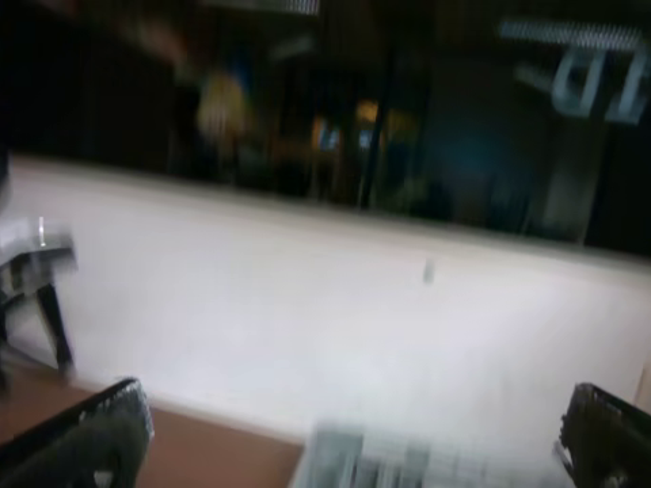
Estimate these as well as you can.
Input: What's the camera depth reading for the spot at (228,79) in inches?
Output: 30
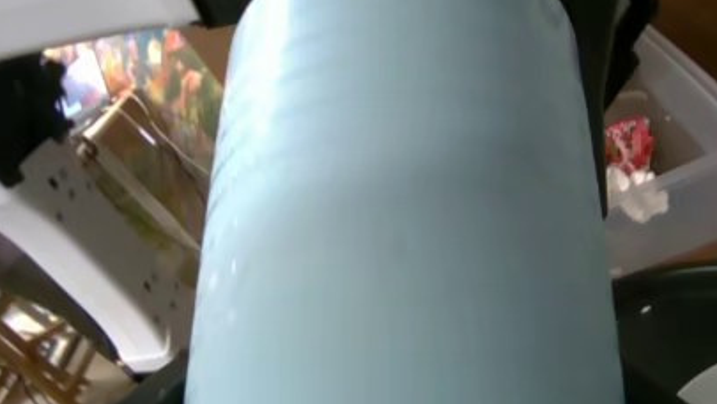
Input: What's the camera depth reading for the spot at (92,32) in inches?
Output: 11
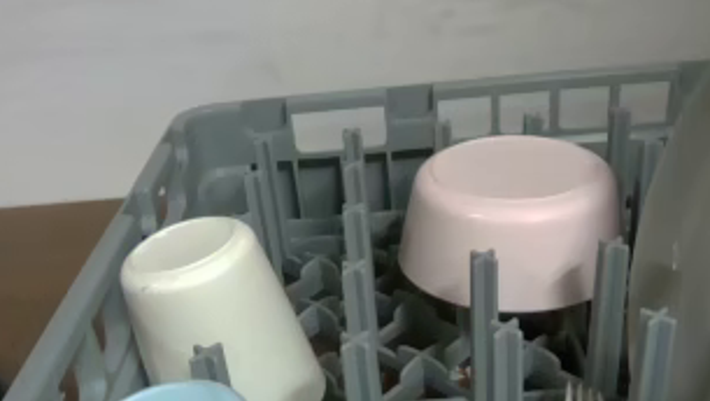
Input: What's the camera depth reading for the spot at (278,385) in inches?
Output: 12
